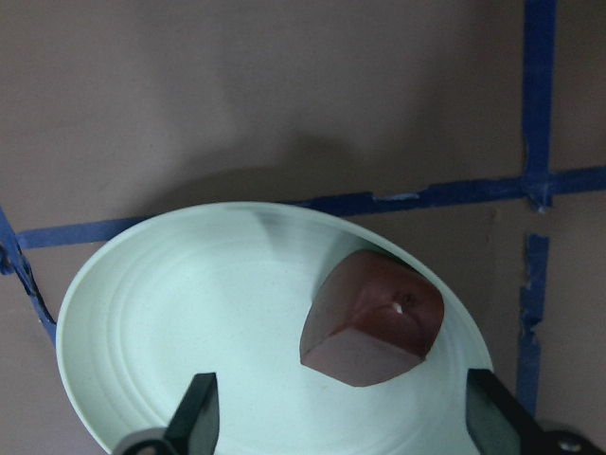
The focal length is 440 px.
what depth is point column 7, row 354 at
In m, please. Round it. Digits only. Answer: 0.24
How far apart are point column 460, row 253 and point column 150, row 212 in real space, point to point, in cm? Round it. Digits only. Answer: 13
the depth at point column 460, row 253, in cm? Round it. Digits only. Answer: 18
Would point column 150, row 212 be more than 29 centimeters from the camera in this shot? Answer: No
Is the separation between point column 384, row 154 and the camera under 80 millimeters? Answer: No
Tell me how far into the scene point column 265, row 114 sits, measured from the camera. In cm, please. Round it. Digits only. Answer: 17
